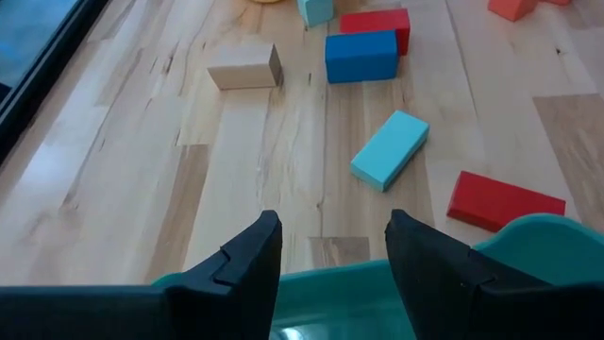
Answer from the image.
If a printer prints this photo starting from its top edge, which of the blue block near (378, 163) or the plain wooden block near (243, 65) gets printed first?
=> The plain wooden block
Turned a quarter turn counterclockwise, would the plain wooden block near (243, 65) sit above the red block near (489, 202) in the picture?
=> No
To shift a zoomed-in viewing window from the plain wooden block near (243, 65) over to the blue block near (378, 163), would the window move left or right?
=> Right
Ignoring the half of the frame that the red block near (489, 202) is in, which half remains to look at, left or right?
=> Left
